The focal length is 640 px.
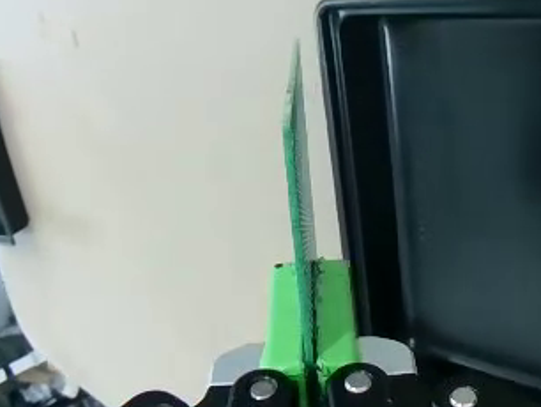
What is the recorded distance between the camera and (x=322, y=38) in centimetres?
24.8

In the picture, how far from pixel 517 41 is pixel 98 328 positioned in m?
0.508

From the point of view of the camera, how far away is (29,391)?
2774mm

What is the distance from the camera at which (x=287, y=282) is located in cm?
13.9

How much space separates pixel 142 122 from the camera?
1.395 feet

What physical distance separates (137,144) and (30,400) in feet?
8.975

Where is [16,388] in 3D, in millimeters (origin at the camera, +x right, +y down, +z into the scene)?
(-1146, 839, 2661)

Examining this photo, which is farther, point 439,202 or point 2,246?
point 2,246

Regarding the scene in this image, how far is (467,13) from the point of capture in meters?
0.205

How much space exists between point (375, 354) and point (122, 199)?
0.380 m

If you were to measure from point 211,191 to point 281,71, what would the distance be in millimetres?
106

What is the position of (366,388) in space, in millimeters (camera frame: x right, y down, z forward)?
(15, 31, 103)

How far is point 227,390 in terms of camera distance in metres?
0.111

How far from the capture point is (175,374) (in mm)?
525

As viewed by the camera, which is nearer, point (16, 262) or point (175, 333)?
point (175, 333)

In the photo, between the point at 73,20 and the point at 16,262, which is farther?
the point at 16,262

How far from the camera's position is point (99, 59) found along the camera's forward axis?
0.439m
